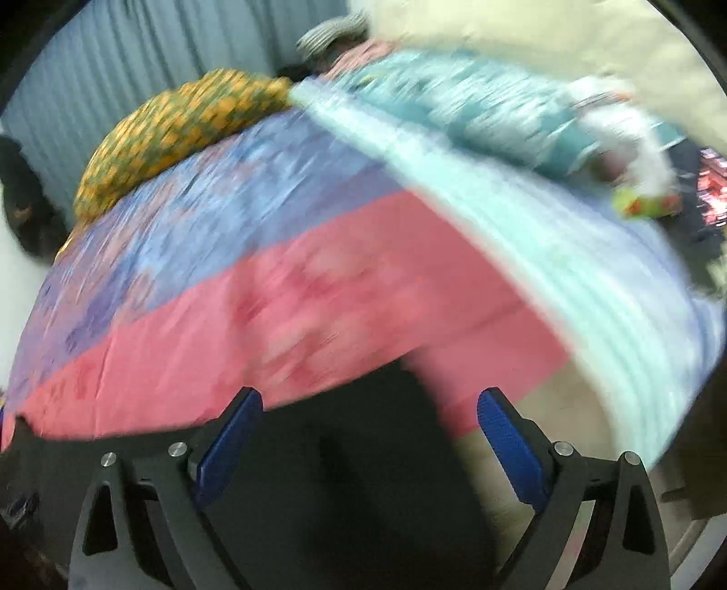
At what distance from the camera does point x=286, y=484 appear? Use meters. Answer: about 0.134 m
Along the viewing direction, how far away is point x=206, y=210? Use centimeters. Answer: about 37.3 cm
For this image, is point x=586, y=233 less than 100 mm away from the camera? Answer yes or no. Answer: no
